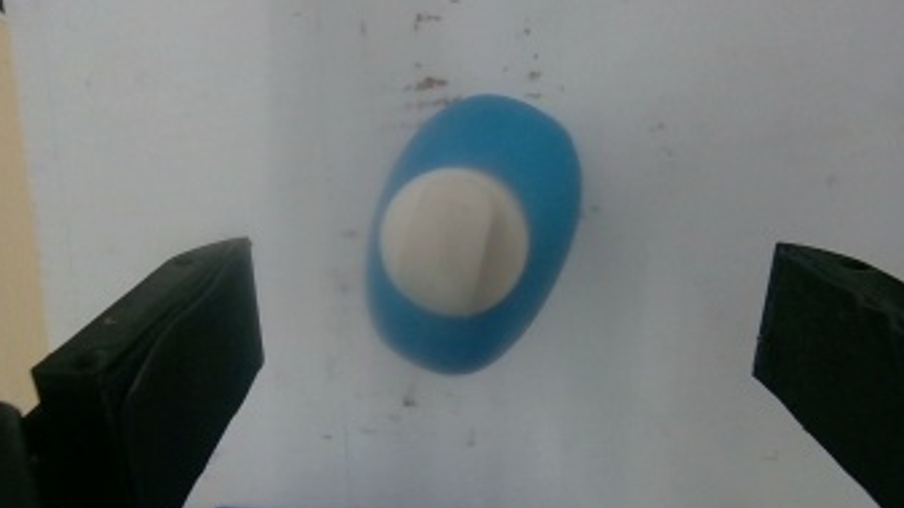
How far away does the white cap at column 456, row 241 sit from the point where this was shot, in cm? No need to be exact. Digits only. 12
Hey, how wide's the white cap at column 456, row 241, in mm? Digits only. 32
